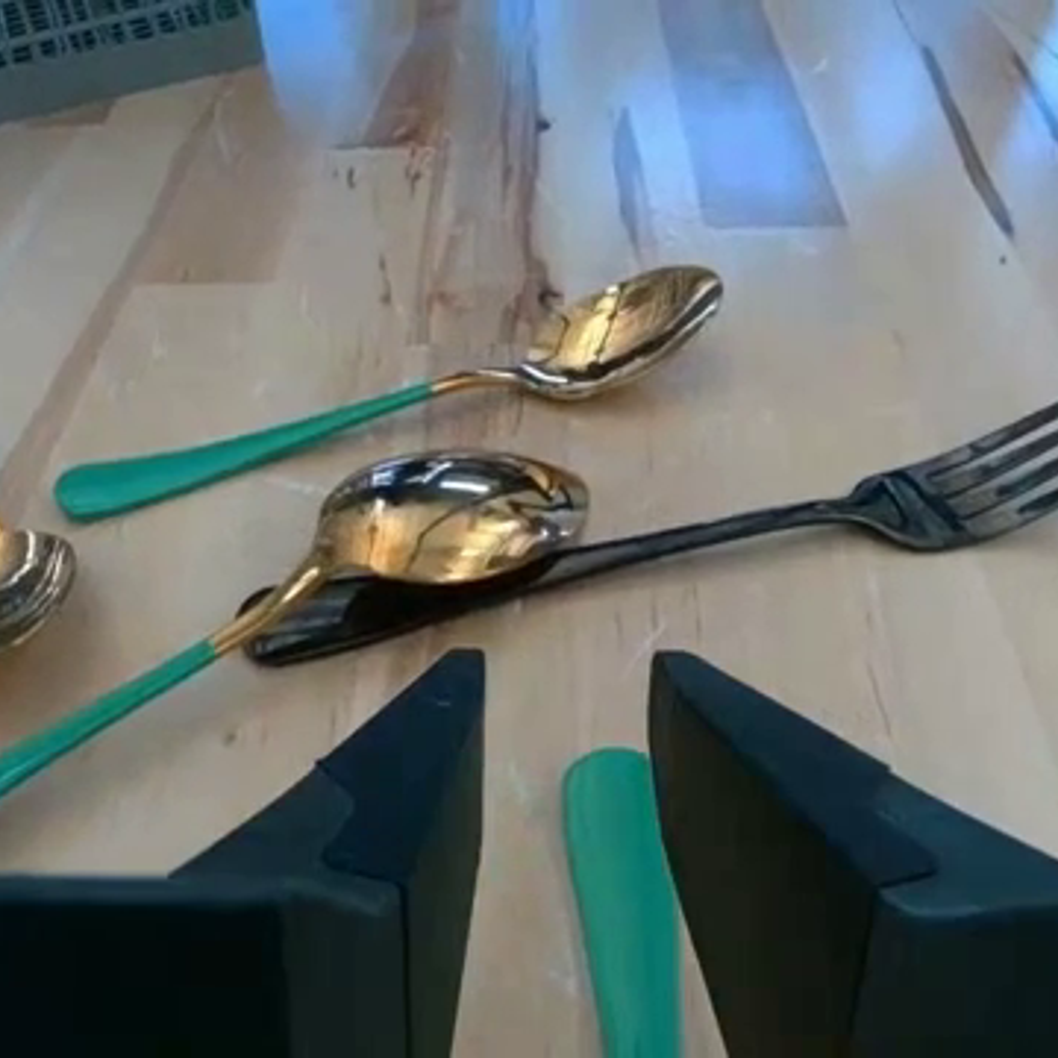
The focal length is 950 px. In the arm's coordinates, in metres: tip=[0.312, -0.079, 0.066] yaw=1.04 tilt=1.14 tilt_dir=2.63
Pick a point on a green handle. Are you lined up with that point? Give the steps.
Green handle: at (618, 900)
Where the gripper would land if lowered vertically: (537, 944)
Gap right in the picture: about 0.014 m
Gap up in the picture: about 0.006 m
Picture right, in the arm's axes = (cos(yaw), sin(yaw)) = (cos(1.04), sin(1.04)) = (0.506, 0.862)
Picture up, in the arm's axes = (-sin(yaw), cos(yaw)) = (-0.862, 0.506)
Move = gap right * picture right + gap up * picture up = 0.014 * (0.506, 0.862) + 0.006 * (-0.862, 0.506) = (0.002, 0.015) m
New position = tip + move = (0.312, -0.079) + (0.002, 0.015) = (0.314, -0.064) m
Distance to move = sqrt(0.002^2 + 0.015^2) = 0.015 m
Lined up (within 0.02 m)? 0.015 < 0.02, so yes
